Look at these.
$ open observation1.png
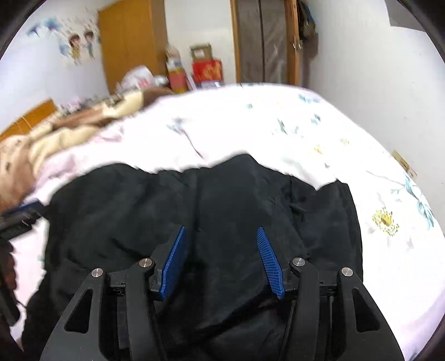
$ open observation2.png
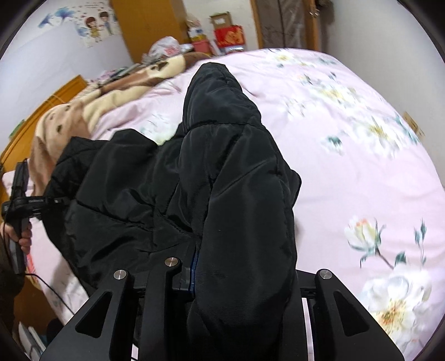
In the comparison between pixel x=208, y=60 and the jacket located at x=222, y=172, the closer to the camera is the jacket located at x=222, y=172.
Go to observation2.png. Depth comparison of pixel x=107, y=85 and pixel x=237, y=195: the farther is pixel x=107, y=85.
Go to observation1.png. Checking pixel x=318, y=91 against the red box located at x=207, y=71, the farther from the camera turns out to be the red box located at x=207, y=71.
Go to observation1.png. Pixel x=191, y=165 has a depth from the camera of 332 millimeters.
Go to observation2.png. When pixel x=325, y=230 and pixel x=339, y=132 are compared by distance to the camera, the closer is pixel x=325, y=230.
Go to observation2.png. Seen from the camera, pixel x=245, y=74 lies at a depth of 577 millimeters.
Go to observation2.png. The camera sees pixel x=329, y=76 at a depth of 440 millimeters.
